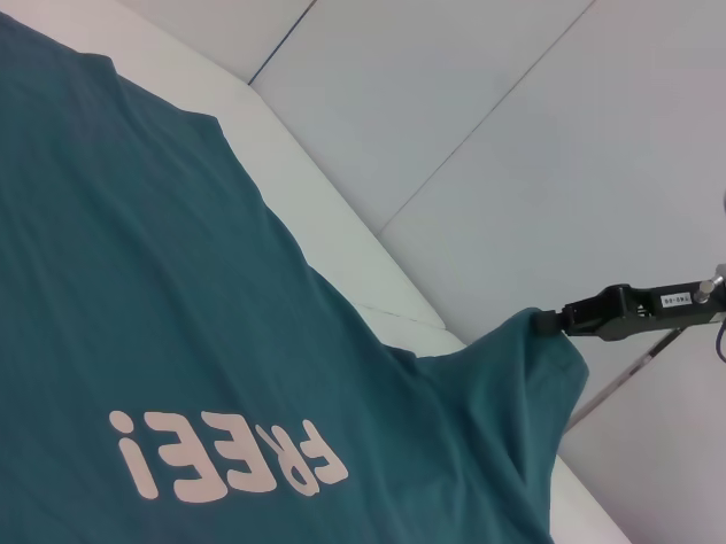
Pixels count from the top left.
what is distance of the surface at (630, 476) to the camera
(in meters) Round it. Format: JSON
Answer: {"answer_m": 0.83}
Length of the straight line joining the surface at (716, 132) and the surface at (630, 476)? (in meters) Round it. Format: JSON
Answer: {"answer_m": 0.41}
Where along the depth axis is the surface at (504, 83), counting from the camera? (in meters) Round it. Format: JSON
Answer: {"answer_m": 0.98}
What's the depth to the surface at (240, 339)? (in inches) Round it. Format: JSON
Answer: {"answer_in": 19}
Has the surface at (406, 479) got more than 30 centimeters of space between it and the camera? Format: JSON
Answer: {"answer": true}
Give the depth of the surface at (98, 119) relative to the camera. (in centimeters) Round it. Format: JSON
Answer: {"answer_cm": 60}
